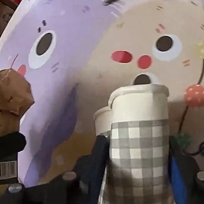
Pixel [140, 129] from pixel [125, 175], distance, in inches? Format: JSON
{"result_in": 1}

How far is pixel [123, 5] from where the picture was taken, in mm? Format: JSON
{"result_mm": 202}

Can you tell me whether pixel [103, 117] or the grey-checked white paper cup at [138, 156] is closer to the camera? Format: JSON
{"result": "grey-checked white paper cup at [138, 156]"}

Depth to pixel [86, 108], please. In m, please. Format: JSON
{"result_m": 0.19}

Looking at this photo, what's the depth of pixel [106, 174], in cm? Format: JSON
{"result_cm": 11}

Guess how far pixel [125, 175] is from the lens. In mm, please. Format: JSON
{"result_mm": 96}

